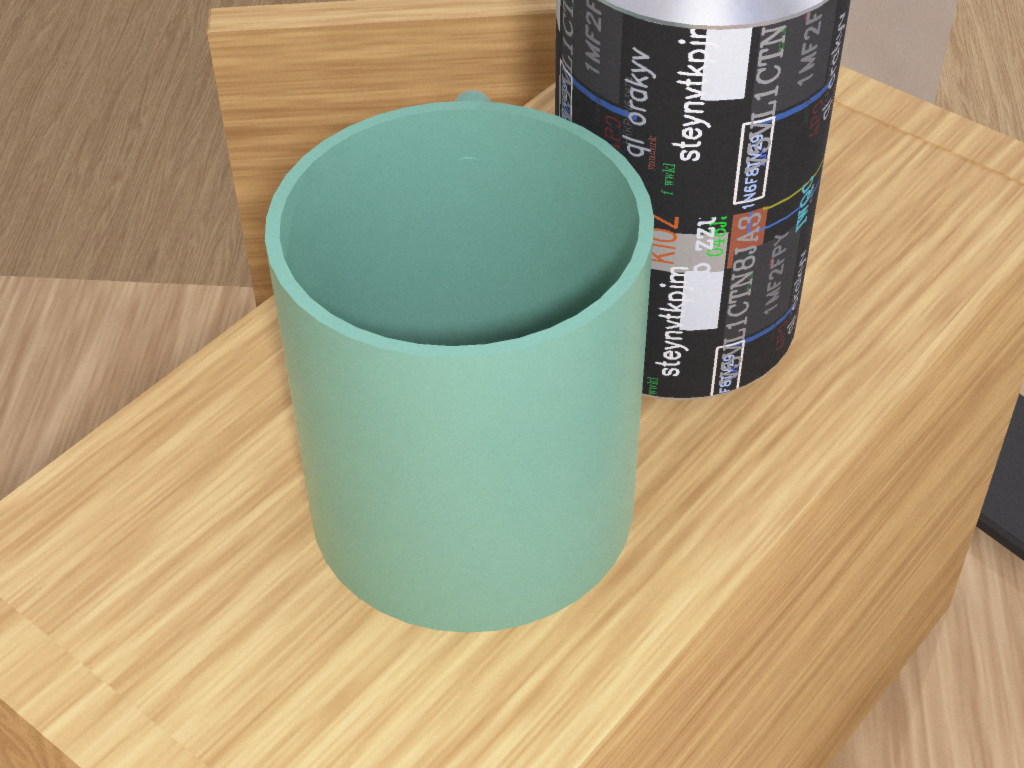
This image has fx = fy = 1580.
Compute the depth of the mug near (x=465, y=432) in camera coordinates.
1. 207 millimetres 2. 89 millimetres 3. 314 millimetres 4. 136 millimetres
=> 3
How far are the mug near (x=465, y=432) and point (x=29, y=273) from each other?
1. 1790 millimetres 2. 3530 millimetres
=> 1
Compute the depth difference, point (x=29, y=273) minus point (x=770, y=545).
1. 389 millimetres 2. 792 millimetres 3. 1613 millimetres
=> 3
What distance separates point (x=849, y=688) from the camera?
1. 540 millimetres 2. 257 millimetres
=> 1
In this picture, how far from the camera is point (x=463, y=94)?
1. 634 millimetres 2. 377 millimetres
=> 2
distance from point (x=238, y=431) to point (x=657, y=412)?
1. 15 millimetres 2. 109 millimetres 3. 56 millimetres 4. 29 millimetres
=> 2
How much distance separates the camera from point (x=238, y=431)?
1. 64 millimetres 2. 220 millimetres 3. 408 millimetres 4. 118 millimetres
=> 3
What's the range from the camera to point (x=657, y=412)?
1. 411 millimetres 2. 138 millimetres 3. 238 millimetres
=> 1
